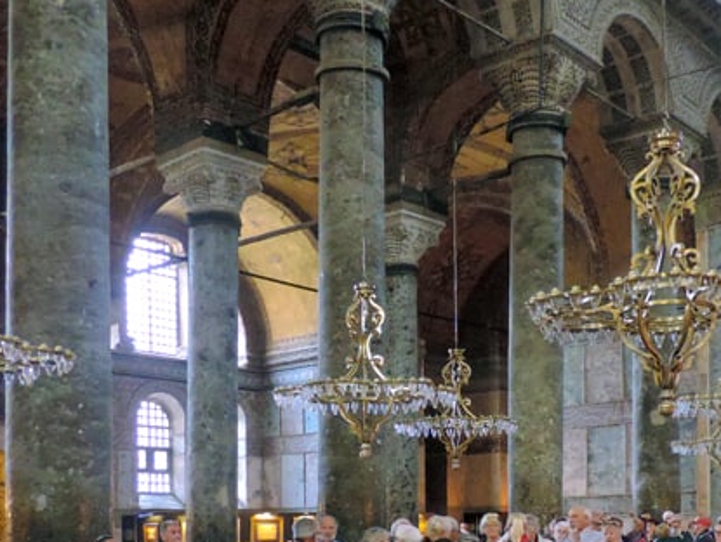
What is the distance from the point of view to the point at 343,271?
10109 mm

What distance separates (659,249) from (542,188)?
16.5ft

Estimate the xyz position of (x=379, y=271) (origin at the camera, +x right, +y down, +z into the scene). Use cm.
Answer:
(18, 1, 1019)

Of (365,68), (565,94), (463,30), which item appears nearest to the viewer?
(365,68)

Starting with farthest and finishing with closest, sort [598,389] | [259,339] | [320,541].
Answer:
[259,339], [598,389], [320,541]

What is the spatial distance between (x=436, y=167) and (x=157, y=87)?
4.69m

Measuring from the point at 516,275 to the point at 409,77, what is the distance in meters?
5.10

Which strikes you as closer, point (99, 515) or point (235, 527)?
point (99, 515)

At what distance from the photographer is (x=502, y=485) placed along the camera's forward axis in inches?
1089

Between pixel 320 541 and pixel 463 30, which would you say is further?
pixel 463 30

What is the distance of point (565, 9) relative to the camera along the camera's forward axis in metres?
13.3

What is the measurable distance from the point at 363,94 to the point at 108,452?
4070mm

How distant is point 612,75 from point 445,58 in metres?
2.40

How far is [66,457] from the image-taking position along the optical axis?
7734 millimetres

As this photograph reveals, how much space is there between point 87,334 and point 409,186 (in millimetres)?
9457

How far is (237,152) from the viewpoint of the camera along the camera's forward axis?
14.2 m

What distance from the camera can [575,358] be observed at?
2182 centimetres

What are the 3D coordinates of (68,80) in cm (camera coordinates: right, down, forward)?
(-197, -128, 806)

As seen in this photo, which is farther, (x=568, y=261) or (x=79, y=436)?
(x=568, y=261)

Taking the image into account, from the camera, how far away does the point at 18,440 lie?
776 centimetres

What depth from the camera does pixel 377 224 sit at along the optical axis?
402 inches

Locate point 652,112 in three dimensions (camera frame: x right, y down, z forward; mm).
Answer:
(4020, -2193, 15458)

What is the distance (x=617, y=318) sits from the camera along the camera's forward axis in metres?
8.23
